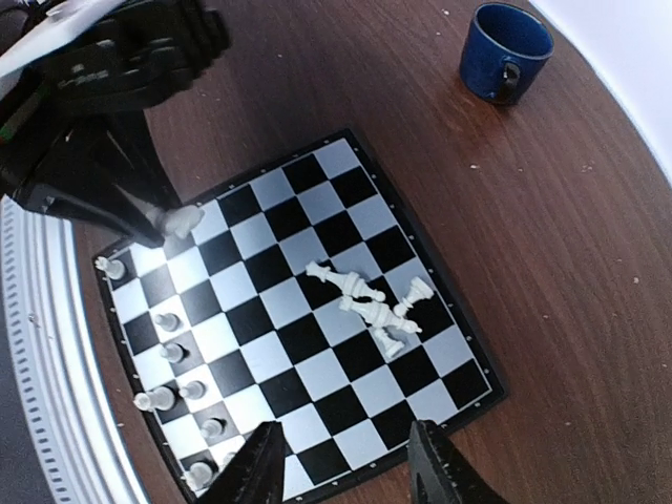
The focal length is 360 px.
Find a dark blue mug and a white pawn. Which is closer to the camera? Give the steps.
Dark blue mug: at (500, 70), depth ≈ 29.8 cm
White pawn: at (418, 291), depth ≈ 26.2 cm
Depths: 26.2 < 29.8
Answer: white pawn
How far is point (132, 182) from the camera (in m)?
0.150
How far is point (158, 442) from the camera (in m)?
0.241
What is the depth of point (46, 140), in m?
0.093
